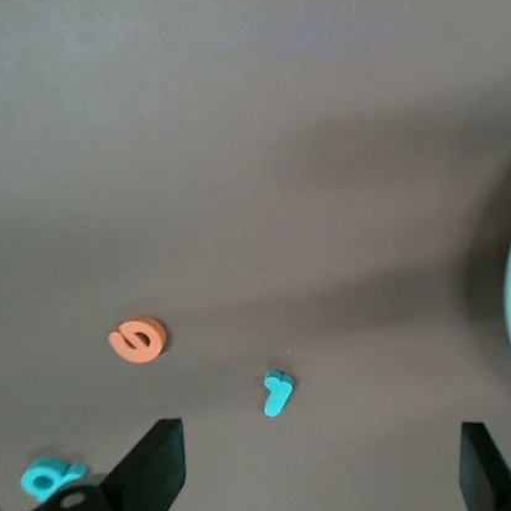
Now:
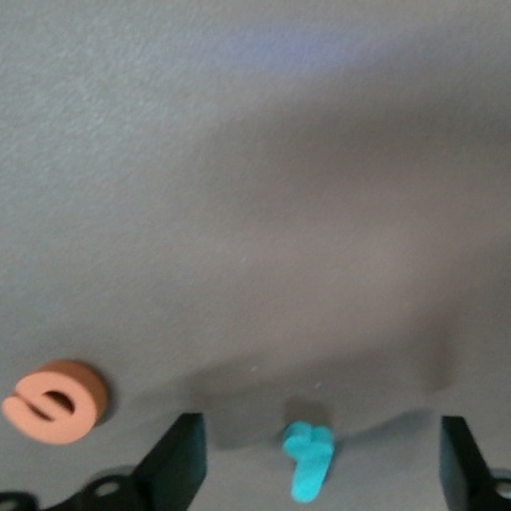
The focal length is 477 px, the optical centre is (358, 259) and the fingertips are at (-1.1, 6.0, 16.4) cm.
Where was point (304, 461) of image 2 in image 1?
[274, 391]
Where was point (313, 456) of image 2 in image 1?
[280, 389]
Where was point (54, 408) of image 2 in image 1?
[138, 342]
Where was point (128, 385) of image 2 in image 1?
[180, 334]
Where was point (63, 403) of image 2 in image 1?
[143, 340]
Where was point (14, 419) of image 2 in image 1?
[114, 345]
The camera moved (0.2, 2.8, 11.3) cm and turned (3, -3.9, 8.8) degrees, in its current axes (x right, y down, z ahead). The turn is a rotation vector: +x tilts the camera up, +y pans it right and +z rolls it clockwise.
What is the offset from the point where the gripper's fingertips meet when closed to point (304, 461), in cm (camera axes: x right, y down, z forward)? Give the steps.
Match in image 1: (274, 391)
Lens distortion: small
Without the rotation = (274, 391) rotated by (-3, 3.9, -8.8) degrees = (329, 426)
Disparity in y = 426 - 461 = -35 px
Pixels from centre = 426 - 259 = 167 px
Depth = (focal length × move down - pixels from centre × move ahead) / disparity = (477 × 2.8 - 167 × 11.3) / (-35) = (1335.6 - 1887.1) / (-35) = -551.5 / (-35) = 15.8 cm
Right of the camera = (x - centre x) × depth / focal length = (304 - 358) × 15.8 / 477 = -1.8 cm
Down from the camera = (y - centre y) × depth / focal length = (461 - 259) × 15.8 / 477 = 6.7 cm
From the fingertips = (right, down, depth) - fingertips = (-1.8, 6.7, 15.8) - (-1.1, 6.0, 16.4) = (-0.7, 0.7, -0.6) cm
Between the fingers? yes
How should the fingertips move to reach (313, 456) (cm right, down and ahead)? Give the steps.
Match in image 1: (280, 389)
Lens distortion: small
Without the rotation = (280, 389) rotated by (-3, 3.9, -8.8) degrees = (335, 423)
Disparity in y = 423 - 456 = -33 px
Pixels from centre = 423 - 259 = 164 px
Depth = (focal length × move down - pixels from centre × move ahead) / disparity = (477 × 2.8 - 164 × 11.3) / (-33) = (1335.6 - 1853.2) / (-33) = -517.6 / (-33) = 15.7 cm
Right of the camera = (x - centre x) × depth / focal length = (313 - 358) × 15.7 / 477 = -1.5 cm
Down from the camera = (y - centre y) × depth / focal length = (456 - 259) × 15.7 / 477 = 6.5 cm
From the fingertips = (right, down, depth) - fingertips = (-1.5, 6.5, 15.7) - (-1.1, 6.0, 16.4) = (-0.4, 0.5, -0.7) cm
Between the fingers? yes
